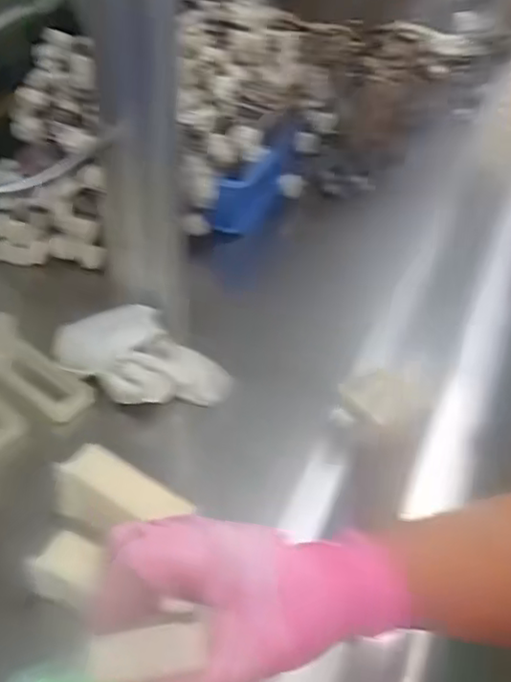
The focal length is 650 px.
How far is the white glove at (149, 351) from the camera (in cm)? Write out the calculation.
Endpoints: (80, 319), (211, 406)
True span ≈ 17.9 cm
Span in pixels = √((211 - 80)² + (406 - 319)²) = 157 px
Distance from the camera = focal length × true span / span in pixels = 650 × 17.9 / 157 = 74.1 cm
